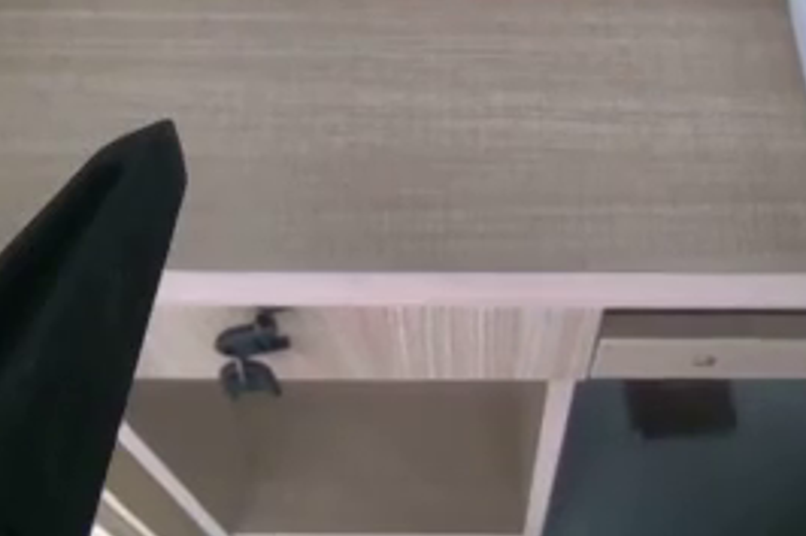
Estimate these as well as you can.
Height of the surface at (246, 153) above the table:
0.0 inches
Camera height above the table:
13.4 inches
